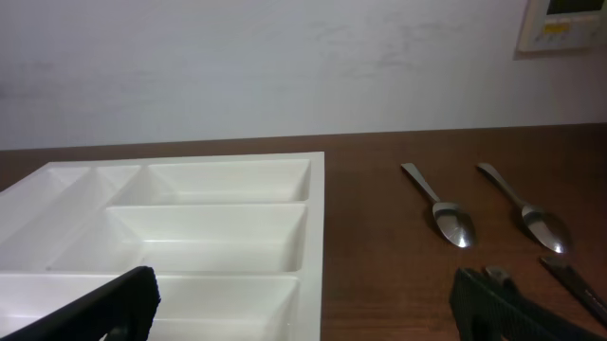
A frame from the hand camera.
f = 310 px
the way the handle at (410, 167) has to move sideways to be horizontally centred in the shot: left.
to line up with the gripper, the spoon at (453, 222) should go in the frame to the left.
Sliding the spoon at (453, 222) over to the handle at (410, 167) would move it in the image in this vertical direction: up.
